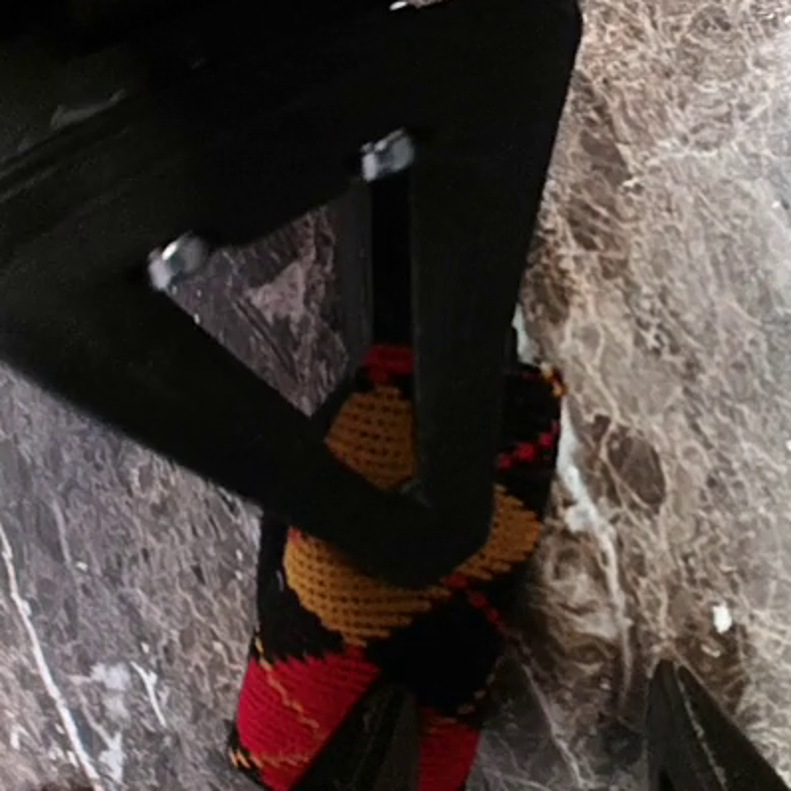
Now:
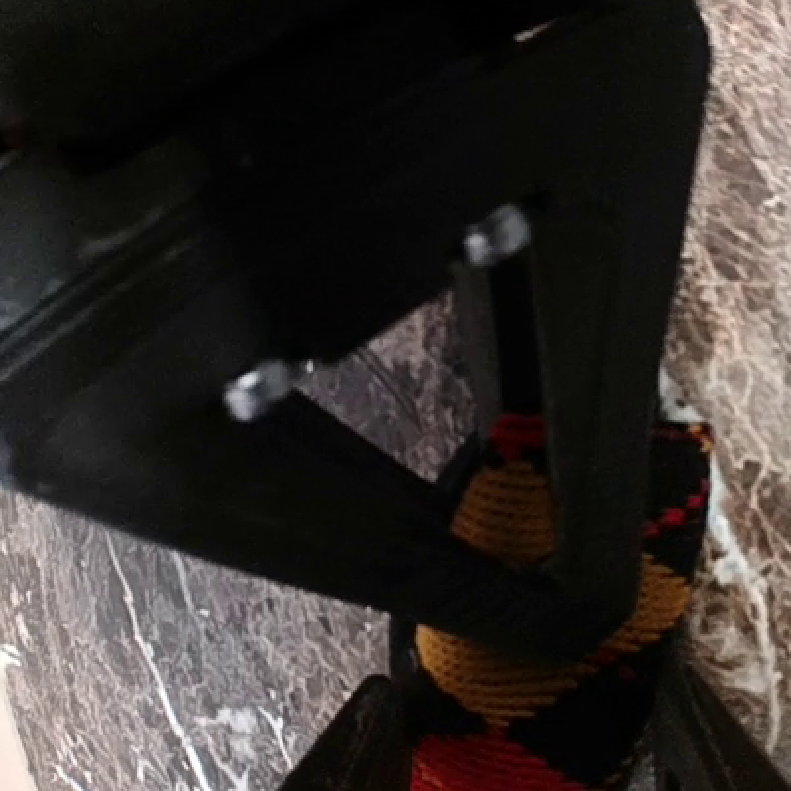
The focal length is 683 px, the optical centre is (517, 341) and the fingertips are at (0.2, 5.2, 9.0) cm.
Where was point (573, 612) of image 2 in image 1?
[431, 530]
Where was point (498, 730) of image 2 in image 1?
[355, 650]
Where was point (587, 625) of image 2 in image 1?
[443, 547]
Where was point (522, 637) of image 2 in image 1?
[384, 548]
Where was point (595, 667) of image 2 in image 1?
[448, 590]
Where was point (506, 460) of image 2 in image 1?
[375, 385]
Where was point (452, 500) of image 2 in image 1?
[324, 421]
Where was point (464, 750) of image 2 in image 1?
[323, 671]
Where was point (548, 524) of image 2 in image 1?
[410, 446]
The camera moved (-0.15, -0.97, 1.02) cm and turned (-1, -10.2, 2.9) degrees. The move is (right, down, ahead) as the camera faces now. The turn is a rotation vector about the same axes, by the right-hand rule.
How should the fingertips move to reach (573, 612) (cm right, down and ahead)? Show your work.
Match in image 1: (431, 530)
Lens distortion: too large to triangulate
Depth: about 8.1 cm
Right of the camera: about 0.7 cm
Down from the camera: about 3.4 cm
From the fingertips = (right, down, depth) - fingertips = (0.7, 3.4, 8.1) - (0.2, 5.2, 9.0) = (0.5, -1.8, -0.9) cm
Between the fingers? no
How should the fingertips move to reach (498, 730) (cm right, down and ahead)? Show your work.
Match in image 1: (355, 650)
Lens distortion: too large to triangulate
Depth: about 8.5 cm
Right of the camera: about -0.3 cm
Down from the camera: about 5.4 cm
From the fingertips = (right, down, depth) - fingertips = (-0.3, 5.4, 8.5) - (0.2, 5.2, 9.0) = (-0.5, 0.2, -0.5) cm
Between the fingers? yes
